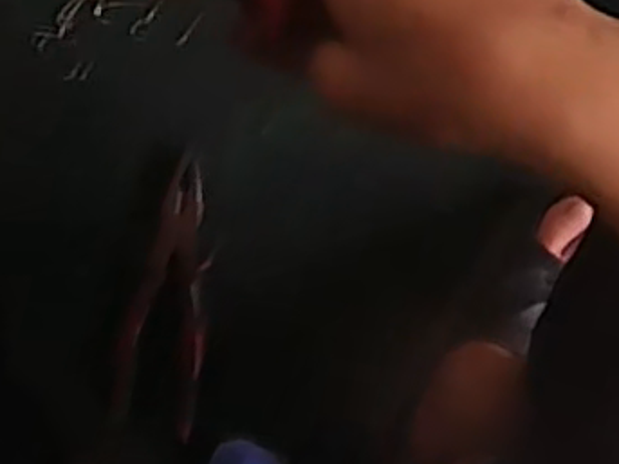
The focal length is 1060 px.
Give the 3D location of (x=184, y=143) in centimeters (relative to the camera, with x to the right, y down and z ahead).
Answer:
(-8.8, -6.3, 74.6)

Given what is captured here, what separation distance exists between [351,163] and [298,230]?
6.0 cm

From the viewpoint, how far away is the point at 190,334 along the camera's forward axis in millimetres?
749

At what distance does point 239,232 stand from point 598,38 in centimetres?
48.1

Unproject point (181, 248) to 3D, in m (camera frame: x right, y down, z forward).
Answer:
(-0.090, 0.011, 0.744)

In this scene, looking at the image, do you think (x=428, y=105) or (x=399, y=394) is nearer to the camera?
(x=428, y=105)

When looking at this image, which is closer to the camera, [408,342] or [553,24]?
[553,24]

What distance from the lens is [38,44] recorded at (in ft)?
2.387

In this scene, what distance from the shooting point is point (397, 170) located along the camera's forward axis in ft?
2.456

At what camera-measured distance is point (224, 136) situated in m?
0.751

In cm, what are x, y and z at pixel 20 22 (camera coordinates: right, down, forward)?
(-20.0, -14.5, 72.5)

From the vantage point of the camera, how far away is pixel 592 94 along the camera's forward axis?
28.2cm

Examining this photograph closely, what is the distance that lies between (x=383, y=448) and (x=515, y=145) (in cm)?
49.3

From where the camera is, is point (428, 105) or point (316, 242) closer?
point (428, 105)

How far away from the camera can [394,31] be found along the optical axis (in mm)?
295

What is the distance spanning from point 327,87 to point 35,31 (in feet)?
1.535

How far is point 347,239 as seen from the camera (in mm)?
755

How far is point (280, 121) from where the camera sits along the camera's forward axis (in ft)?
2.465

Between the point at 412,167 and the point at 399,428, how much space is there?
183 mm

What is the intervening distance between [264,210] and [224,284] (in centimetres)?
6.0

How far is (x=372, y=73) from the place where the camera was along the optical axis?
0.304 meters
